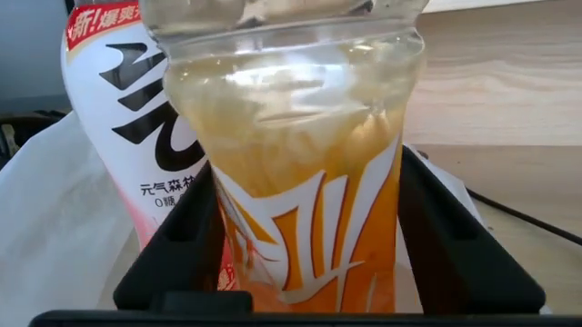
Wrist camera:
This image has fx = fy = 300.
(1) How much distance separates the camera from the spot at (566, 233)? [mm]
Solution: It's roughly 219 mm from the lens.
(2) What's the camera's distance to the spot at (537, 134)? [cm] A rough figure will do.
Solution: Depth: 36 cm.
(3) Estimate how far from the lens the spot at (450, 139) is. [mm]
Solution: Roughly 387 mm from the viewpoint.
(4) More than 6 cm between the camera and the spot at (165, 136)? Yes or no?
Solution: yes
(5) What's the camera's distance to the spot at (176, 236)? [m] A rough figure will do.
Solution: 0.09 m, roughly.
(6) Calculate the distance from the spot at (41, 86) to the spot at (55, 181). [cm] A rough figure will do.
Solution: My estimate is 24 cm.
